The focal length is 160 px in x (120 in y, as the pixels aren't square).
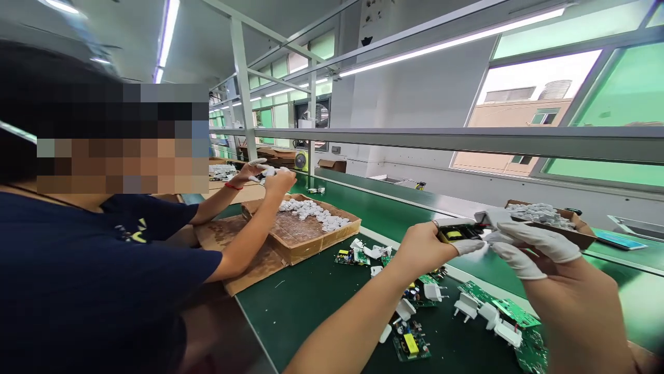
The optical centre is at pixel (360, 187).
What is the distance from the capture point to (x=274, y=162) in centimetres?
193.3

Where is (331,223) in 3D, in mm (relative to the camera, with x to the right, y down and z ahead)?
(-104, 173, 587)

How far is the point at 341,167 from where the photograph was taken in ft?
9.531

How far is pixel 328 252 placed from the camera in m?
0.457

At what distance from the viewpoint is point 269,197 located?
415 millimetres

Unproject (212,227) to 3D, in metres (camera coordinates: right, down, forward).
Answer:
(-0.512, 0.183, 0.562)

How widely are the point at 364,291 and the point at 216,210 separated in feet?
2.001

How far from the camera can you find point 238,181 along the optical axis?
20.65 inches

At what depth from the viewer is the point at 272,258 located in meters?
0.421

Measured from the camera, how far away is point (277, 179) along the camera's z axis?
442 millimetres

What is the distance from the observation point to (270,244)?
1.550 feet

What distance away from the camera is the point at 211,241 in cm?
47.8

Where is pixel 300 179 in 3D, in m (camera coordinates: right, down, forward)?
(-0.682, -0.119, 1.838)
